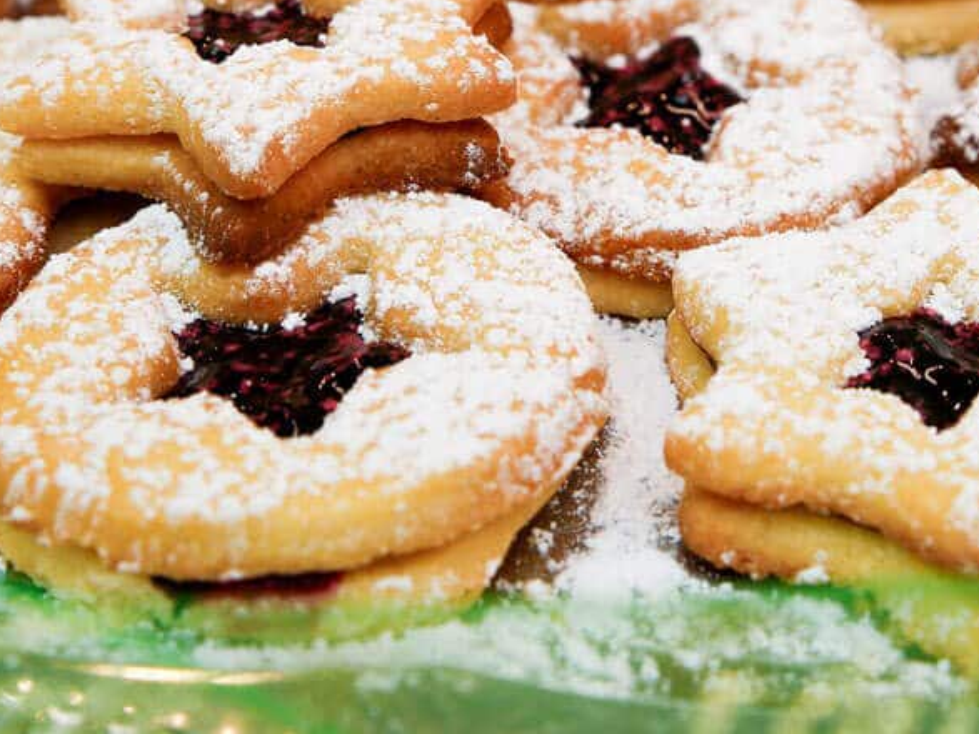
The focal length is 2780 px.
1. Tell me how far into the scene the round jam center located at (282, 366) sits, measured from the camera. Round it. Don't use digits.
twenty-seven centimetres
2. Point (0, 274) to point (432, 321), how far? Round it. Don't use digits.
five centimetres
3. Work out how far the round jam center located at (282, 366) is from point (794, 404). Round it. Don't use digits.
five centimetres
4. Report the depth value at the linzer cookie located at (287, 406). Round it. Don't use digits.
twenty-six centimetres
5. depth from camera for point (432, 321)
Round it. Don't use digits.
twenty-seven centimetres
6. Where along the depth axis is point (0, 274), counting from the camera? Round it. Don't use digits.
twenty-eight centimetres
